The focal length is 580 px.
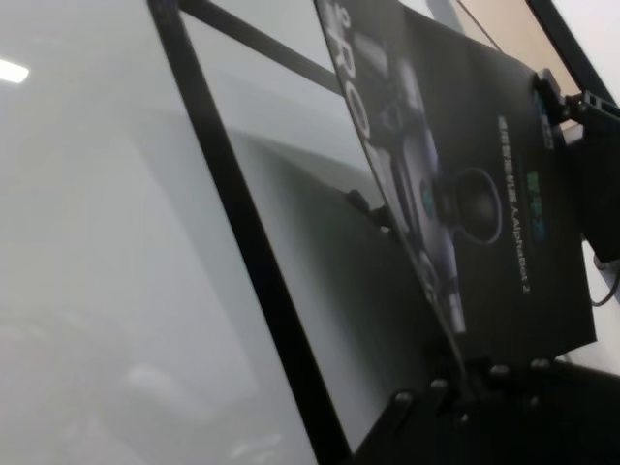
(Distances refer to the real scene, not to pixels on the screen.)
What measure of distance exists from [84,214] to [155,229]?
0.019 meters

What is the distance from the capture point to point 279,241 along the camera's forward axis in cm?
18.9

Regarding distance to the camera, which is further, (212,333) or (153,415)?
(212,333)

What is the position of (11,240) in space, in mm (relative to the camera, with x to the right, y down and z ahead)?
(-60, -1, 115)

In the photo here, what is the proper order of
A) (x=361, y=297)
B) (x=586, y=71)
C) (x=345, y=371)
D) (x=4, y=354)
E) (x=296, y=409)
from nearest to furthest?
(x=4, y=354), (x=296, y=409), (x=345, y=371), (x=361, y=297), (x=586, y=71)

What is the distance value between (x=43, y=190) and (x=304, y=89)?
0.159m

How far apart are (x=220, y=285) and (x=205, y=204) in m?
0.026

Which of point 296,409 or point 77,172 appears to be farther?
point 296,409

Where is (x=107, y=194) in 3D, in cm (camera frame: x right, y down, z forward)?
(-5.0, -1.2, 13.9)

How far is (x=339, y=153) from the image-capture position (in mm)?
263

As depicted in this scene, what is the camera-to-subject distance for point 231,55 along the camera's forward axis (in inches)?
8.72

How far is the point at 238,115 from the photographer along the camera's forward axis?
20.6 centimetres

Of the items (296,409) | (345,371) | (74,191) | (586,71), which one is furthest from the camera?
(586,71)

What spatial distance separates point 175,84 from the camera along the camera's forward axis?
183mm

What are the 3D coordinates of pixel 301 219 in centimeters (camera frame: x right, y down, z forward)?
(-0.5, -0.9, 20.7)

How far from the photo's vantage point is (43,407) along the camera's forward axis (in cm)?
10.6

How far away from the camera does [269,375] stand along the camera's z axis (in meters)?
0.155

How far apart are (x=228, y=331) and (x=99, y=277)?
0.037 metres

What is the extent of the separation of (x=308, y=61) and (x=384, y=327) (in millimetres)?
140

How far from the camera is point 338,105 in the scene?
0.289 m

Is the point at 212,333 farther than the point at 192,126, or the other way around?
the point at 192,126

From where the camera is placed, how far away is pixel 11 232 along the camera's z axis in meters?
0.115

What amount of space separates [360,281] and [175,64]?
0.100 meters
